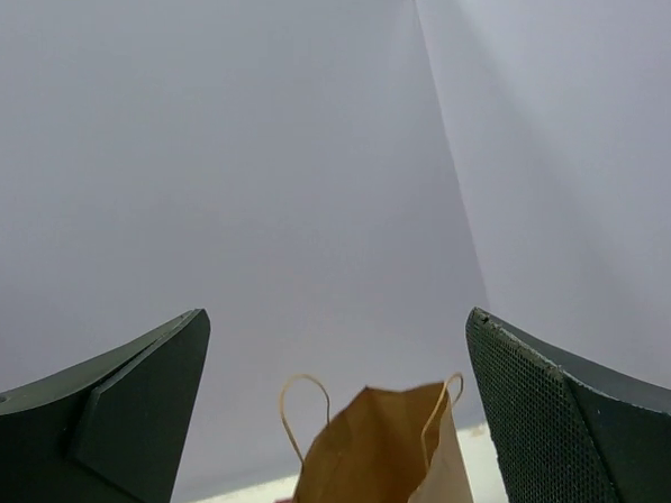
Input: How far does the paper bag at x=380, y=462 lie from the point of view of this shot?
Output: Roughly 0.607 m.
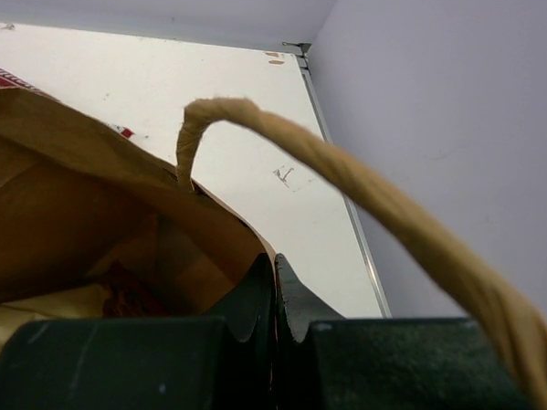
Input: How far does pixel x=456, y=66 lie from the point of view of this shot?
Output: Roughly 0.437 m.
